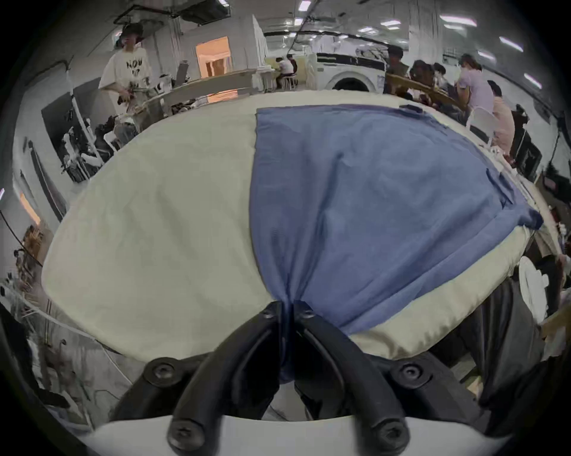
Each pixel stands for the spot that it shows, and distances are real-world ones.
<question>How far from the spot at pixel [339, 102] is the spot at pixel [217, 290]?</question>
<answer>61.4 centimetres</answer>
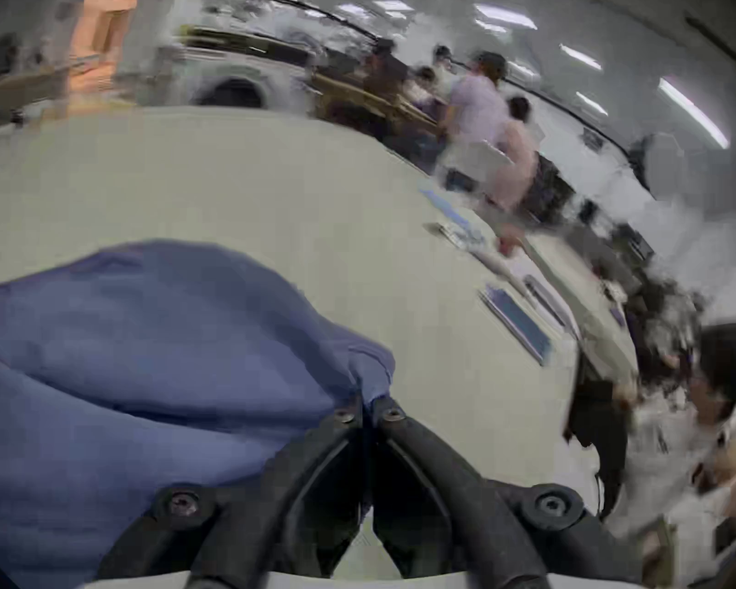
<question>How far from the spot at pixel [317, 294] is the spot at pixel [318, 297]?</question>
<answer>0.3 centimetres</answer>
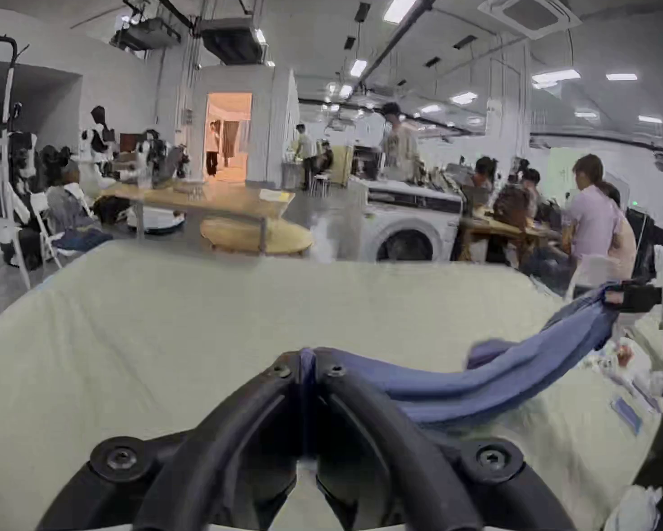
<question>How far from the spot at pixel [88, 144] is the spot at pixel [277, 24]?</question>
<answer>619.9 centimetres</answer>
